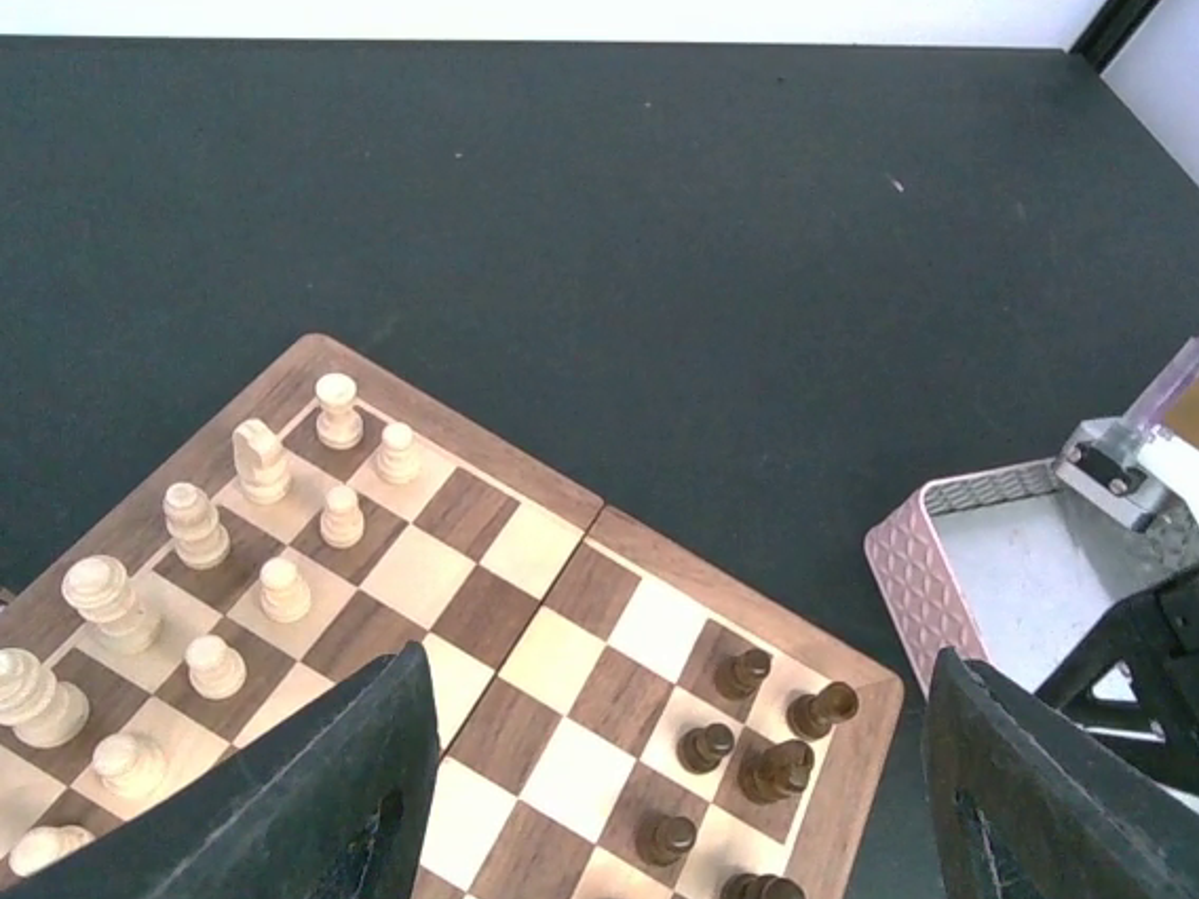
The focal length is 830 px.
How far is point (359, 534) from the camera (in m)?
0.30
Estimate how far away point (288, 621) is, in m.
0.28
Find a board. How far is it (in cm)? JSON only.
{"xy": [575, 632], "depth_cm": 30.6}
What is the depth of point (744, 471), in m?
0.40
